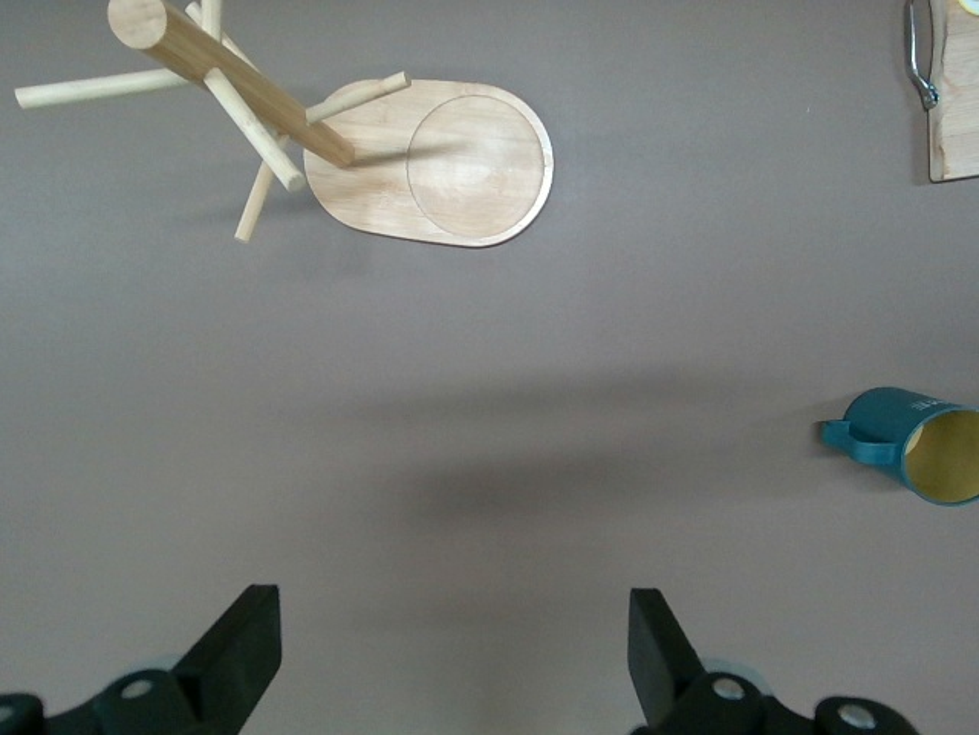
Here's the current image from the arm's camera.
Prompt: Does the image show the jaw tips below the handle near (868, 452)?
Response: Yes

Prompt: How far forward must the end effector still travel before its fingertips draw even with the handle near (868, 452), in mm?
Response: About 311 mm

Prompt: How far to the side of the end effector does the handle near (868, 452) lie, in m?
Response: 0.312 m to the right

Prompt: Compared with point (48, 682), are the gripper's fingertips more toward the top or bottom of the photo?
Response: Top

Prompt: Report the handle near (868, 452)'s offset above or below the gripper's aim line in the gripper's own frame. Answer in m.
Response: 0.028 m down

